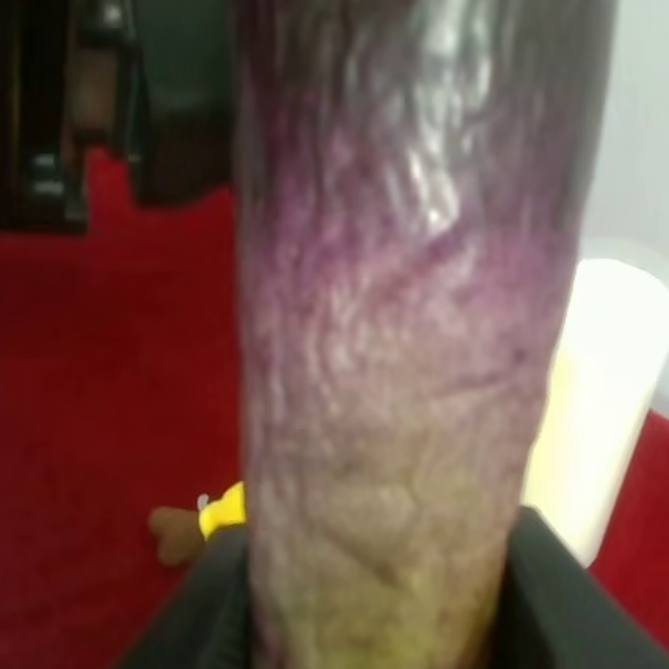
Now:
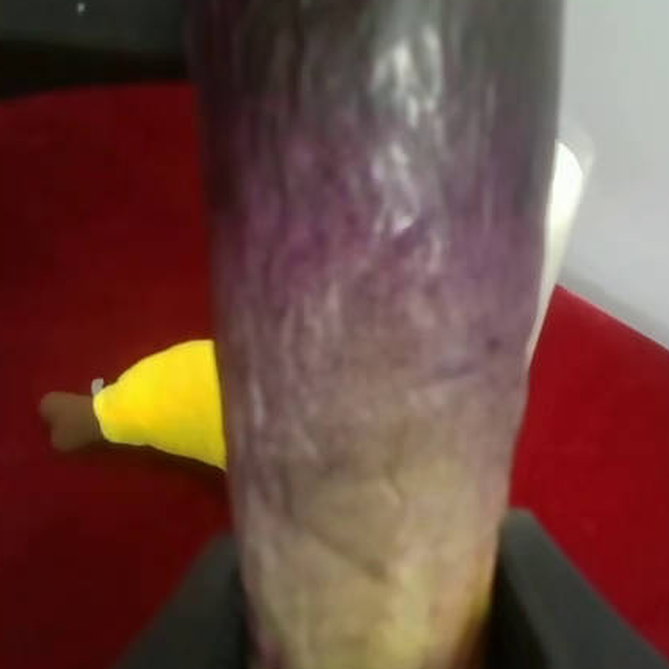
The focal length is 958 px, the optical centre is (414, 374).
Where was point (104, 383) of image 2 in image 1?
[209, 498]
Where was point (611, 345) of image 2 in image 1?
out of view
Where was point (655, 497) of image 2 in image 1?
out of view
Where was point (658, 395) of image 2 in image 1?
out of view
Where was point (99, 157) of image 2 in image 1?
[205, 281]
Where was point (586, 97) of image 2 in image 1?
out of view
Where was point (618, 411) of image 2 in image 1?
out of view
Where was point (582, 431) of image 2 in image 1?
out of view
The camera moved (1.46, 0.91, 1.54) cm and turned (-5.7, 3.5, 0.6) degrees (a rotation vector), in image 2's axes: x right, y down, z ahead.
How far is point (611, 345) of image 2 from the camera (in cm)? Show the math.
Same point in image 1: out of view, so can't triangulate
Depth by eye ≈ 45.4 cm
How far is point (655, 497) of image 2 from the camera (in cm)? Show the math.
Same point in image 1: out of view, so can't triangulate
Depth by eye ≈ 40.6 cm
